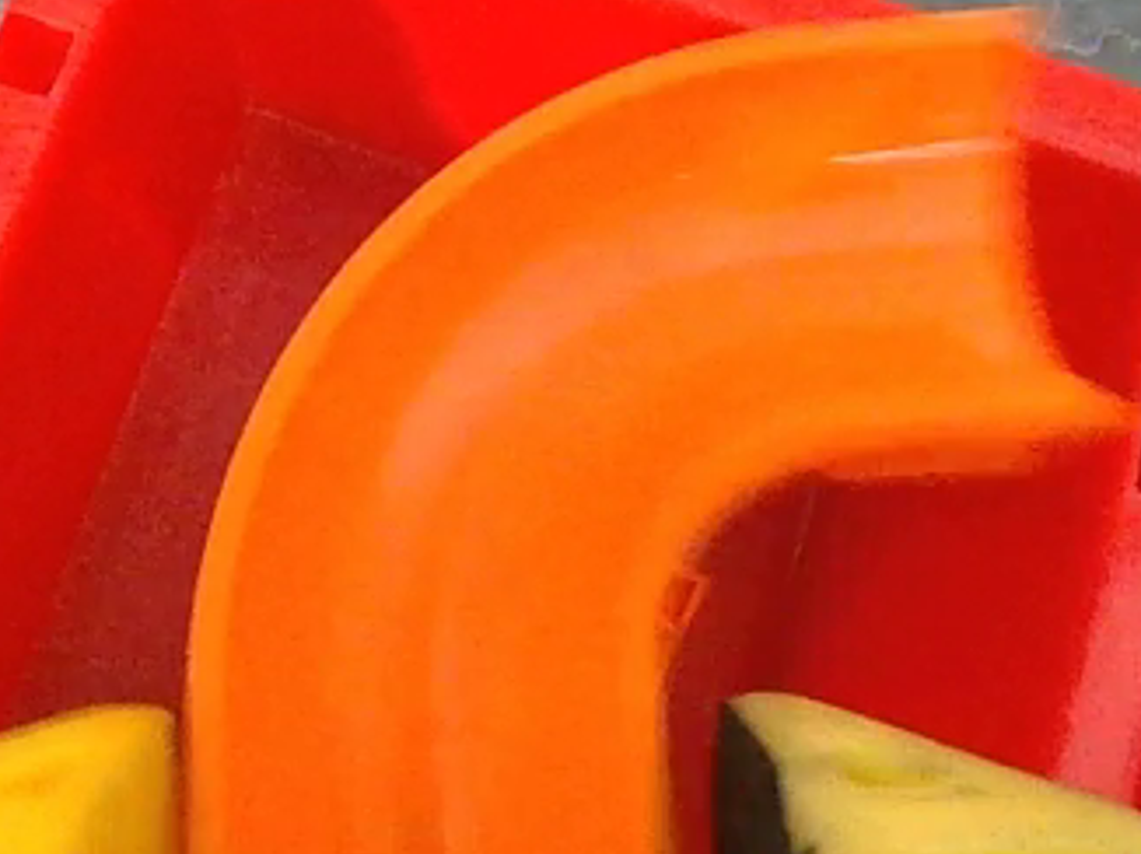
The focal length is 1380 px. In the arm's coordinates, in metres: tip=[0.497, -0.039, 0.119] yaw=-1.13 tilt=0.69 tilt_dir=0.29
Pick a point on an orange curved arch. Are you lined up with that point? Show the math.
Orange curved arch: at (404, 631)
Spot straight below the gripper: (413, 752)
Gap right in the picture ≈ 0.000 m
Gap up in the picture ≈ 0.009 m
Picture right, in the arm's axes = (cos(yaw), sin(yaw)) = (cos(-1.13), sin(-1.13)) = (0.427, -0.904)
Picture up, in the arm's axes = (-sin(yaw), cos(yaw)) = (0.904, 0.427)
Move = gap right · picture right + gap up · picture up = 0.000 · (0.427, -0.904) + 0.009 · (0.904, 0.427) = (0.008, 0.004) m
New position = tip + move = (0.497, -0.039) + (0.008, 0.004) = (0.505, -0.035) m
Distance to move = √(0.008² + 0.004²) = 0.009 m
Lined up (within 0.02 m)? 0.009 < 0.02, so yes
